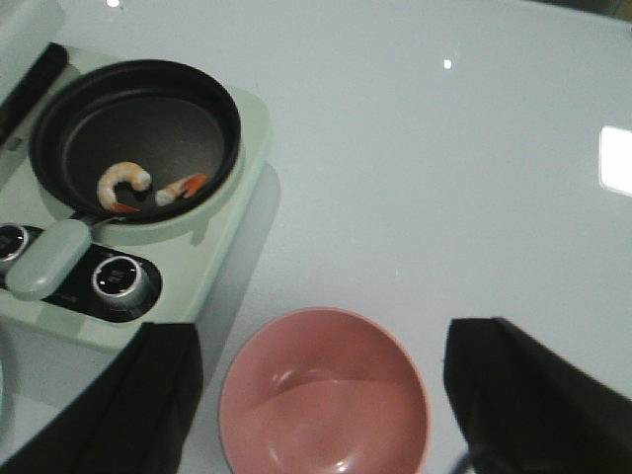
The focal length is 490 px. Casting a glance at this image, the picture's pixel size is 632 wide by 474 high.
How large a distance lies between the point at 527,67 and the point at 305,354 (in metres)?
0.449

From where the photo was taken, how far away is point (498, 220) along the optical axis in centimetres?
46.5

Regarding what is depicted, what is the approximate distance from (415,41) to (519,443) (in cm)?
60.0

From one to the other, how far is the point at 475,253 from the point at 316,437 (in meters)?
0.214

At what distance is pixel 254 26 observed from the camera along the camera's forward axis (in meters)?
0.606

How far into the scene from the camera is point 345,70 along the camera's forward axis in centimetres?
57.4

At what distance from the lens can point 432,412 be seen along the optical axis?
36.9 cm

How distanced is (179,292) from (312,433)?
140 mm

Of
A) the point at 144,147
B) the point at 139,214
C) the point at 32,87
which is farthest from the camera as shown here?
the point at 32,87

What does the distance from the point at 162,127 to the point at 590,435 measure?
42.1 cm

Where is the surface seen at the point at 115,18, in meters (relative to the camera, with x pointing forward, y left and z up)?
(0.593, 0.239, 0.251)

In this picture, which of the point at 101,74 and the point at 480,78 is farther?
the point at 480,78

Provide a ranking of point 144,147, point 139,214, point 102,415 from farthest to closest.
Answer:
1. point 144,147
2. point 139,214
3. point 102,415

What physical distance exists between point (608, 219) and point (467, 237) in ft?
0.470

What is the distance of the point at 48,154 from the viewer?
0.395m

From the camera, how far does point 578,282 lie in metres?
0.432

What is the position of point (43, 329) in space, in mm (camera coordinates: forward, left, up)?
(329, 181, -69)

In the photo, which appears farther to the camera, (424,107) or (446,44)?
(446,44)

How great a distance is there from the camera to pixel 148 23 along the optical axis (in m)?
0.592

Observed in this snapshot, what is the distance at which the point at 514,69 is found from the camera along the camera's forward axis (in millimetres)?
587

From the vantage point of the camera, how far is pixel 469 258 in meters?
0.441

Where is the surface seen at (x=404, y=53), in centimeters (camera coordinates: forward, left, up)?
(59.4, -11.1, 20.9)

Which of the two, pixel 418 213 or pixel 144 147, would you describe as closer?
pixel 144 147
